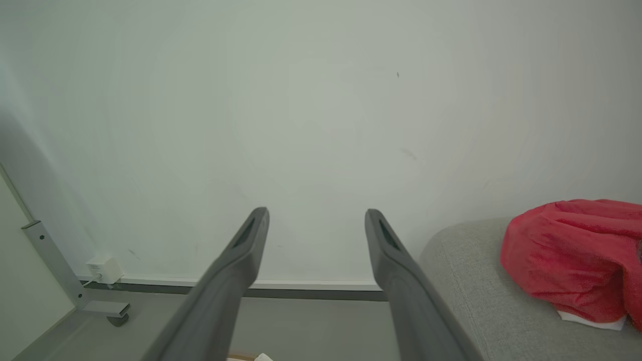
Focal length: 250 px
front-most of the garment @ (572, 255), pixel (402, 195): the garment @ (572, 255)
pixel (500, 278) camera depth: 31.6 centimetres
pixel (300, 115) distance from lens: 52.7 centimetres
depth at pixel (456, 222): 57.6 centimetres
